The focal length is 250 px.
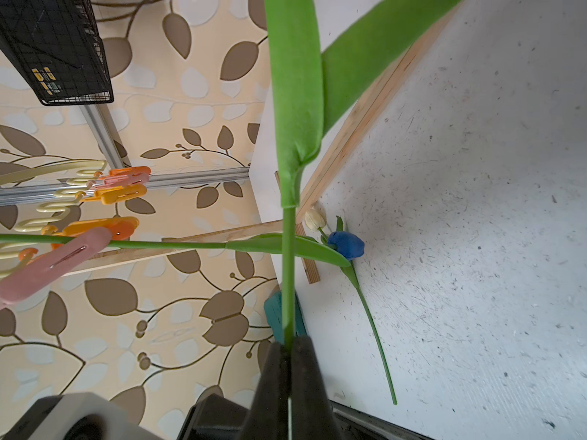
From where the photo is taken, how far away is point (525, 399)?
0.740 feet

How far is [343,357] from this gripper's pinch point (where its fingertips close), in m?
0.465

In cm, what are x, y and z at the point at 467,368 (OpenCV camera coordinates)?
(18.3, 14.6, 26.8)

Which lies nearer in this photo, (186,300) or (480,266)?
(480,266)

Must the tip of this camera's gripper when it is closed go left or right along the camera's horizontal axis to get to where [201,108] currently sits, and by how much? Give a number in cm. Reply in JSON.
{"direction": "left", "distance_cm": 24.5}

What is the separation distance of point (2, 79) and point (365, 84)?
730mm

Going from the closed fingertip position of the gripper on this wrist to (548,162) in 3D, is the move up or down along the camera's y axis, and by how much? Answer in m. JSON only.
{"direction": "up", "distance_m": 0.088}

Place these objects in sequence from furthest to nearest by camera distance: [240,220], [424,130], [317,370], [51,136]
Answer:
[240,220]
[51,136]
[424,130]
[317,370]

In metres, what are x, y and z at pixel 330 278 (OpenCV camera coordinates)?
(0.073, 0.108, 0.495)

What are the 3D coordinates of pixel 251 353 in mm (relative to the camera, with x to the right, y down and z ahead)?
(-128, 377, 751)

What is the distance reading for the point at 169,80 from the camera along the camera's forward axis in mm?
555

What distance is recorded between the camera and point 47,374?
0.585 metres

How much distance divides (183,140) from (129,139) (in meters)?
0.143

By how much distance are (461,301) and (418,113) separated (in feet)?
0.626

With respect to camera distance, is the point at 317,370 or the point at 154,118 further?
the point at 154,118

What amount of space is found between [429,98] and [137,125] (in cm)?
68.9

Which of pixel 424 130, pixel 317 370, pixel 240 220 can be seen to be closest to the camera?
pixel 317 370

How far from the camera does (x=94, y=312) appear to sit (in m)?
0.658

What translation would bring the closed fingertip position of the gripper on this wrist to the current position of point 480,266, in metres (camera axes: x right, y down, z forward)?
(0.179, -0.008, 0.143)

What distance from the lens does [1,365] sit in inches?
22.24

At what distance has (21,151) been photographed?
60.3 cm

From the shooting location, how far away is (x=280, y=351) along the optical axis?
8.8 centimetres

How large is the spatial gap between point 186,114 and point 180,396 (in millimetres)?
706

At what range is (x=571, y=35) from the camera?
6.50 inches

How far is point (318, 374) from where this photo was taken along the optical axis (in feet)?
0.259

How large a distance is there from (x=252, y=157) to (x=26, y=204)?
69.3 cm

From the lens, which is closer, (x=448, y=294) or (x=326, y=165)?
(x=448, y=294)
